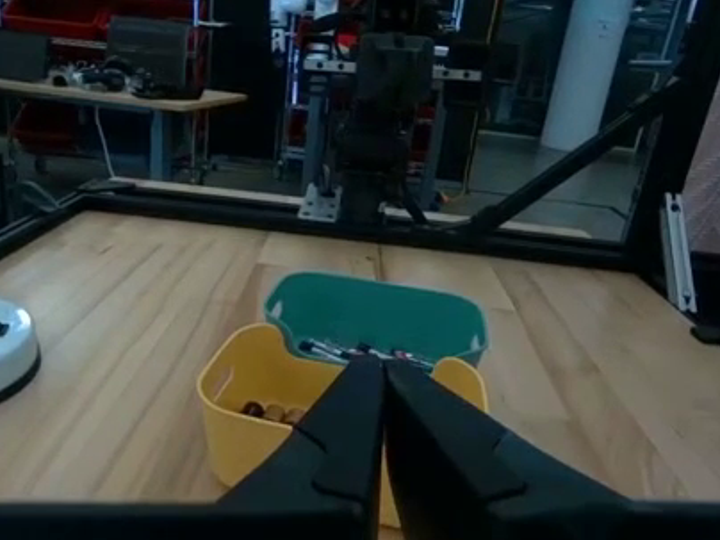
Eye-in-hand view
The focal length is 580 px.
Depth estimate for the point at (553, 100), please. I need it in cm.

Approximately 468.8 centimetres.

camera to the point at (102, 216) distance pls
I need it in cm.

About 71.4 centimetres from the camera.

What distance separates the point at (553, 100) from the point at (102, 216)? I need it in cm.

About 456.7 centimetres.

